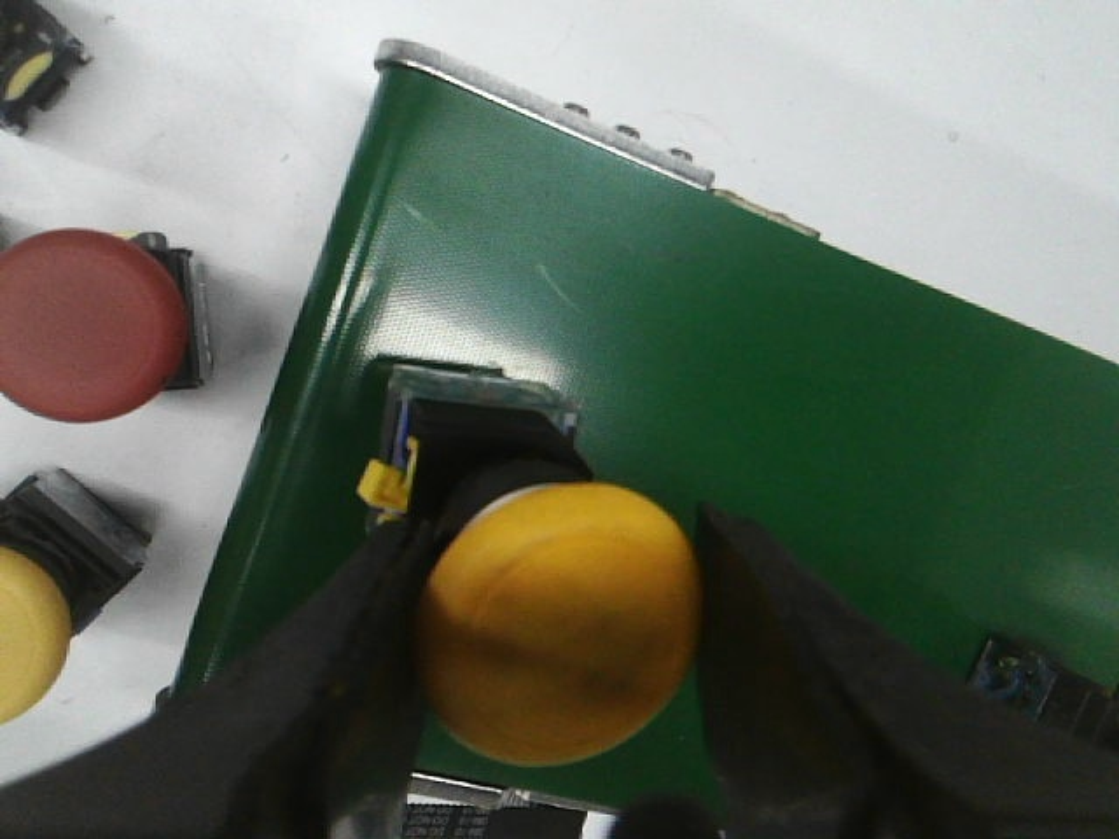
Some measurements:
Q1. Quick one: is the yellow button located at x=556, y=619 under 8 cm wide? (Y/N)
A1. Y

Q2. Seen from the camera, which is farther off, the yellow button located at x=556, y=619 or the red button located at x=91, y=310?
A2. The red button is farther.

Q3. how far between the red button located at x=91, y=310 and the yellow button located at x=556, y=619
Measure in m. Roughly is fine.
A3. ~0.12 m

